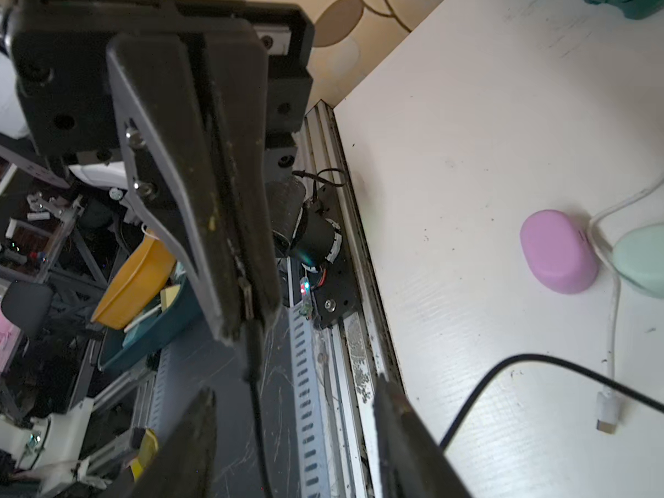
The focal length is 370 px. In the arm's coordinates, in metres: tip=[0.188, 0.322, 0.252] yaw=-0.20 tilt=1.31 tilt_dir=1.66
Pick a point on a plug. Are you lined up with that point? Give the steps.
Plug: pixel (606, 398)
Where the gripper would land if it went straight down: (594, 493)
Gap right in the picture ≈ 0.028 m
Gap up in the picture ≈ 0.043 m
Picture right, in the arm's axes = (cos(yaw), sin(yaw)) = (cos(-0.20), sin(-0.20)) = (0.980, -0.199)
Picture up, in the arm's axes = (-sin(yaw), cos(yaw)) = (0.199, 0.980)
Move = gap right · picture right + gap up · picture up = 0.028 · (0.980, -0.199) + 0.043 · (0.199, 0.980) = (0.036, 0.037) m
Goal = tip + move = (0.188, 0.322) + (0.036, 0.037) = (0.224, 0.359) m
Length of the move = √(0.036² + 0.037²) = 0.052 m
Lined up (within 0.02 m)? 0.052 ≥ 0.02, so no
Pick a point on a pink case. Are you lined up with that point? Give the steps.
Pink case: pixel (558, 251)
Where the gripper would land if it went straight down: (594, 493)
Gap right in the picture ≈ 0.044 m (measured in the arm's xy plane; from this camera angle, the point appears left of the landing spot)
Gap up in the picture ≈ 0.129 m
Picture right, in the arm's axes = (cos(yaw), sin(yaw)) = (cos(-0.20), sin(-0.20)) = (0.980, -0.199)
Picture up, in the arm's axes = (-sin(yaw), cos(yaw)) = (0.199, 0.980)
Move = gap right · picture right + gap up · picture up = 0.044 · (0.980, -0.199) + 0.129 · (0.199, 0.980) = (0.069, 0.118) m
Goal = tip + move = (0.188, 0.322) + (0.069, 0.118) = (0.257, 0.440) m
Length of the move = √(0.069² + 0.118²) = 0.137 m
Lined up (within 0.02 m)? 0.137 ≥ 0.02, so no
